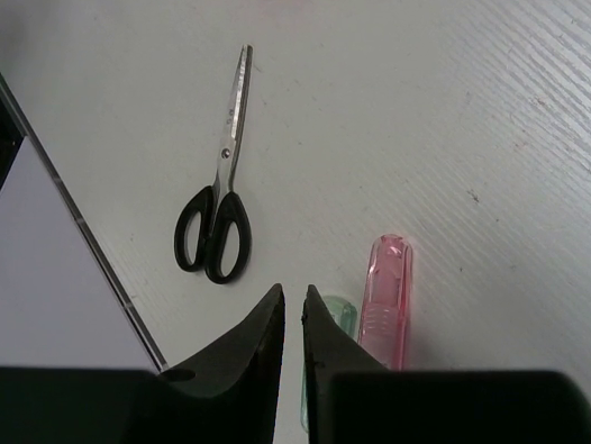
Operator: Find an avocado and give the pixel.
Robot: no avocado visible
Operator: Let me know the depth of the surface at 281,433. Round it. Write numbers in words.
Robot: five centimetres
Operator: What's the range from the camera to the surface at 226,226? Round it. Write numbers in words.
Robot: thirty centimetres
